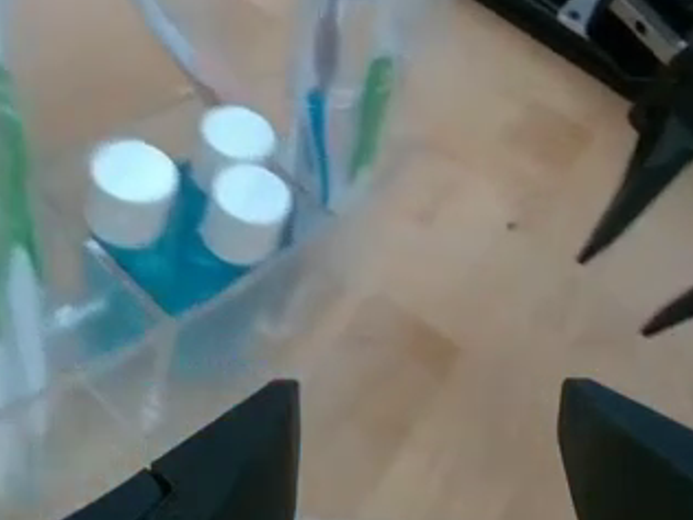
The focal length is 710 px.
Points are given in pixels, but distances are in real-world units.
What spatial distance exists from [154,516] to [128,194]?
0.135m

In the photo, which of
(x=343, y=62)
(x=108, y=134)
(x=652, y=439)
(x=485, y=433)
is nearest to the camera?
(x=652, y=439)

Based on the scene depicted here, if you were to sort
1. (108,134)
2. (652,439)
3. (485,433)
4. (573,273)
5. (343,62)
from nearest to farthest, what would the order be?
(652,439), (343,62), (485,433), (108,134), (573,273)

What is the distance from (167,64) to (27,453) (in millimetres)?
215

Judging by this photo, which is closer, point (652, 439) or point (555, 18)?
point (652, 439)

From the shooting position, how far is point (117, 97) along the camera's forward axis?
0.345 m

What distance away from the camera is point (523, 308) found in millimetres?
344

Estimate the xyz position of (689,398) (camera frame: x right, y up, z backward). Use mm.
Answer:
(168, -68, -341)

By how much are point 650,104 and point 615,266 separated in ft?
0.443

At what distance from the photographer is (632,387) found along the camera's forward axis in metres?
0.334

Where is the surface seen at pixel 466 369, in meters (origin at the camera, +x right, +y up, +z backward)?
(0.053, -0.048, -0.310)

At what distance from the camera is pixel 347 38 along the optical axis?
197 mm

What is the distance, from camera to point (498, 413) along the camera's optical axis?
0.988ft

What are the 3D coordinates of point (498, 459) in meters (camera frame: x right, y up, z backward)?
(0.063, -0.082, -0.287)

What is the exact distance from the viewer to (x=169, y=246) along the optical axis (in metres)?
0.206

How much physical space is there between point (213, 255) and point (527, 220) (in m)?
0.226

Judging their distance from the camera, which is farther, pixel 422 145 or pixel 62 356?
pixel 422 145

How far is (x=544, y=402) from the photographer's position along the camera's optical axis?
12.30 inches

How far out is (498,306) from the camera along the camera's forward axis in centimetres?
34.0

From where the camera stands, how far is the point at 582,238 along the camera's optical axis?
0.391 m

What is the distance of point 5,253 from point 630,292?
1.012 feet

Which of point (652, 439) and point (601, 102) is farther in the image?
point (601, 102)

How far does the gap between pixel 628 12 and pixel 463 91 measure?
0.580 ft
